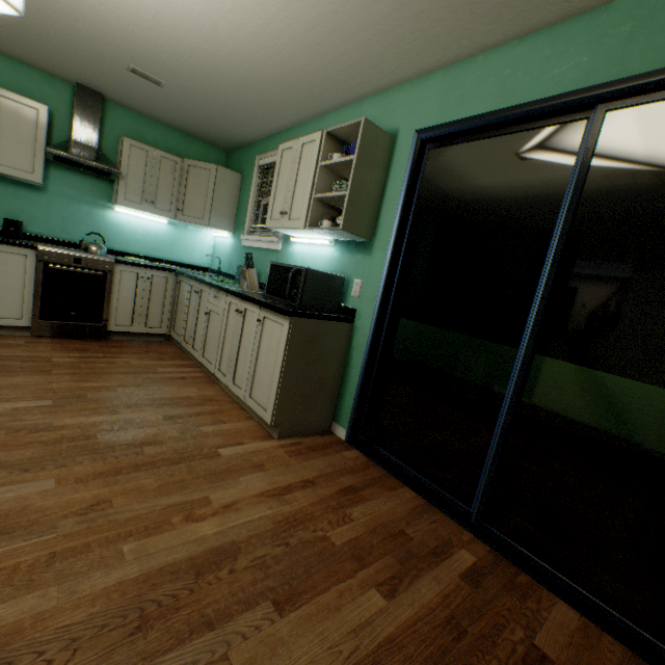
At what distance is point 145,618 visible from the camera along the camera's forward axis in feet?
3.34

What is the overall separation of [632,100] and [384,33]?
4.15 ft

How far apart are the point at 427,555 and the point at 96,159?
4.27m

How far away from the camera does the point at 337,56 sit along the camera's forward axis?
6.91 feet

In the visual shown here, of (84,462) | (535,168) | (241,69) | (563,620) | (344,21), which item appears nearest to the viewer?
(563,620)

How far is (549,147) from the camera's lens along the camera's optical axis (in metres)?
2.30

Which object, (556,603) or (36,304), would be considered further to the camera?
(36,304)

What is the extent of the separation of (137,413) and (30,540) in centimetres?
108

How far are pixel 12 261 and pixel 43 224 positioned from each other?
68cm

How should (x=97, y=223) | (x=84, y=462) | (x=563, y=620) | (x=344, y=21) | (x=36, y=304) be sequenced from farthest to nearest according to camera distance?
(x=97, y=223)
(x=36, y=304)
(x=344, y=21)
(x=84, y=462)
(x=563, y=620)

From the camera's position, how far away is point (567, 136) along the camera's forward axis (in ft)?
7.00

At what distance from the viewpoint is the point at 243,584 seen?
1.19 meters

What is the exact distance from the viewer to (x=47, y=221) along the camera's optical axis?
348 cm

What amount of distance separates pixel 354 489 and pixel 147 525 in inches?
40.7

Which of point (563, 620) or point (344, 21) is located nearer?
point (563, 620)

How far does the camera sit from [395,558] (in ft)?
4.77

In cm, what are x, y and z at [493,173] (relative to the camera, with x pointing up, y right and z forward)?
(140, 141, 291)

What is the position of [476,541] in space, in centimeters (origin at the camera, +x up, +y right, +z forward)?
(-105, 72, 167)

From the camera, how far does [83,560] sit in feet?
3.79

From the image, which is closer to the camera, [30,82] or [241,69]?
[241,69]

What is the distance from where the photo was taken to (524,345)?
5.29 feet

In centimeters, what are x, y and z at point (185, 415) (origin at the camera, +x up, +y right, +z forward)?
(-58, -103, 233)

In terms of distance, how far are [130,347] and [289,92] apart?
9.50 ft
